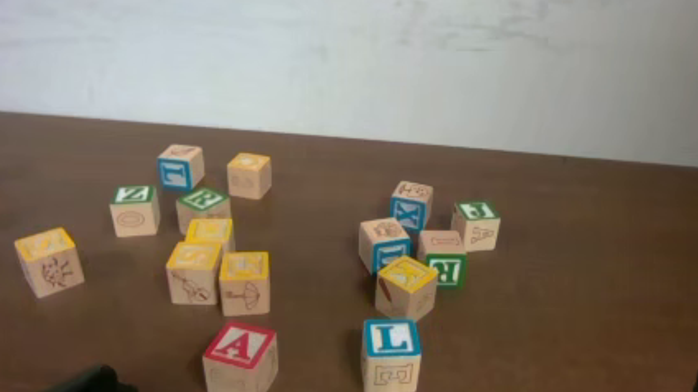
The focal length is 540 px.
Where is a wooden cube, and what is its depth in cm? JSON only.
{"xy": [242, 351], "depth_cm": 28.6}
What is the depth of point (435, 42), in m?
0.578
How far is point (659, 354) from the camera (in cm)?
35.2
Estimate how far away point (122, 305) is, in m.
0.355
